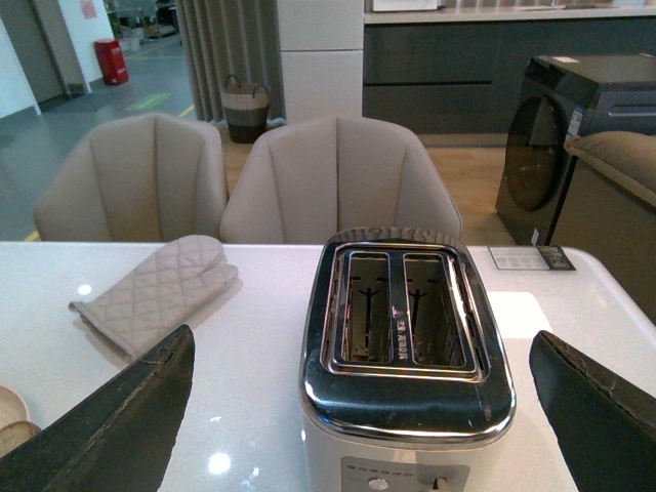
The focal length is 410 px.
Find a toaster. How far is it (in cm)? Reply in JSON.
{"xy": [408, 400], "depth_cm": 26.8}
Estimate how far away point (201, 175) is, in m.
0.91
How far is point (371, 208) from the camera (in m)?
0.92
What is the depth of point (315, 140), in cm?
89.3
